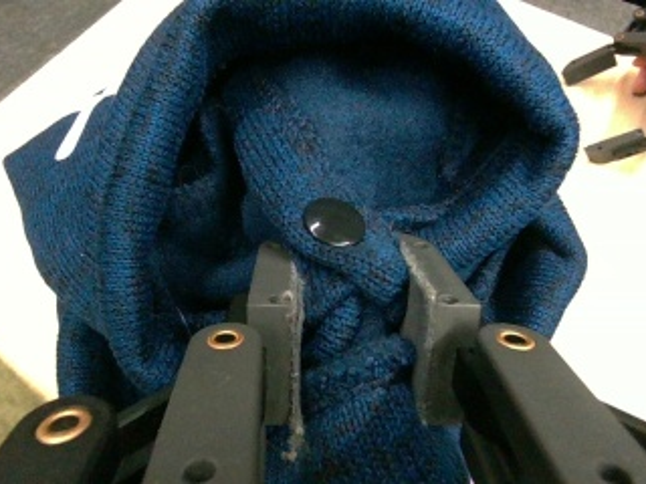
Which is farther away in this picture, the spot at pixel (620, 160) or the spot at pixel (311, 65)? The spot at pixel (620, 160) lies farther out.
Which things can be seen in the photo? Knit garment, round fastener, gripper jaws, white surface
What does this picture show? A robot gripper's two dark jaws are at a blue knit garment with a round black snap, lying on a white surface.
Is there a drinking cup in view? No, there isn't one.
So how far away from us is the black snap at (334, 220) in this picture? Round it. About 9 cm.
